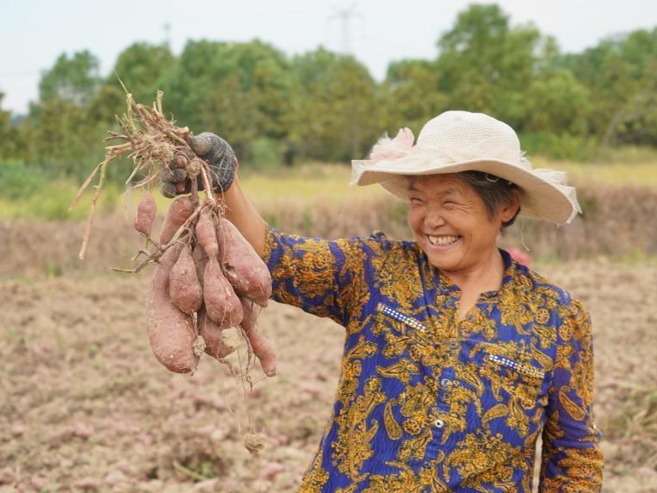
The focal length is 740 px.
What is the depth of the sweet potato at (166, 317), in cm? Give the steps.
Edge pixels: (165, 252), (182, 373)
Physical size: about 23.1 cm
Size in pixels = sqrt((182 - 165)^2 + (373 - 252)^2) = 122 px
Distance = focal length * physical size / size in pixels = 740 * 23.1 / 122 = 140.1 cm
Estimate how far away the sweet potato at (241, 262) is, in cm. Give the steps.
Edge pixels: (217, 232), (268, 299)
Physical size: about 16.6 cm
Size in pixels = sqrt((268 - 217)^2 + (299 - 232)^2) = 84 px
Distance = focal length * physical size / size in pixels = 740 * 16.6 / 84 = 146.2 cm
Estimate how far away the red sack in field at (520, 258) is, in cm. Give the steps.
Edge pixels: (507, 250), (530, 262)
Physical size: about 21.8 cm
Size in pixels = sqrt((530 - 507)^2 + (262 - 250)^2) = 26 px
Distance = focal length * physical size / size in pixels = 740 * 21.8 / 26 = 620.5 cm
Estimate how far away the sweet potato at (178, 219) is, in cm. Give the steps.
Edge pixels: (191, 200), (158, 240)
Physical size: about 10.3 cm
Size in pixels = sqrt((191 - 158)^2 + (240 - 200)^2) = 52 px
Distance = focal length * physical size / size in pixels = 740 * 10.3 / 52 = 146.6 cm
